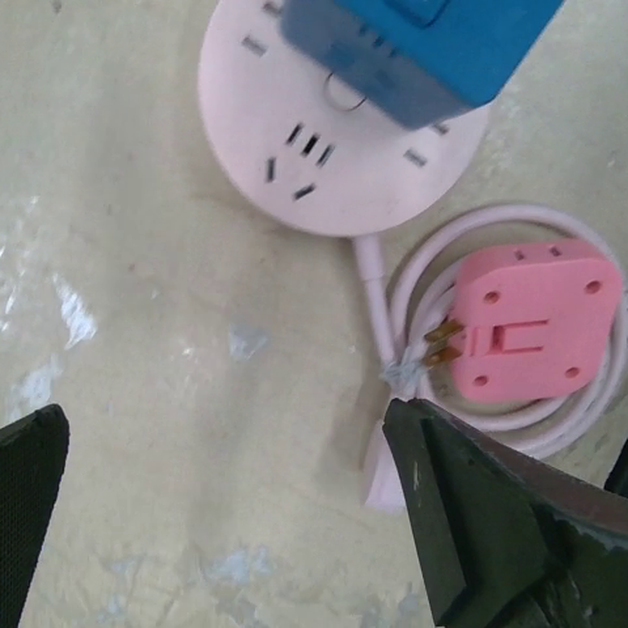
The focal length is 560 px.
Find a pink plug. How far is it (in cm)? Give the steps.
Location: (539, 291)
Opposite edges: (458, 322), (613, 319)
Apparent size = sqrt((613 - 458)**2 + (322 - 319)**2) = 155 px
Physical size ~ 5.8 cm
Distance = focal length * physical size / apparent size = 560 * 5.8 / 155 = 21.0 cm
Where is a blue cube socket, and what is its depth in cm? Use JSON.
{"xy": [428, 55], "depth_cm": 13.1}
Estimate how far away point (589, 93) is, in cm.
21.8
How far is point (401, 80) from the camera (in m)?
0.15
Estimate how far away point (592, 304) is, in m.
0.20
